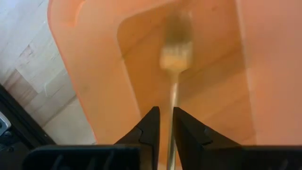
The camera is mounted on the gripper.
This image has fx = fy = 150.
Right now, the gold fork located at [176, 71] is 5cm from the gripper tips.
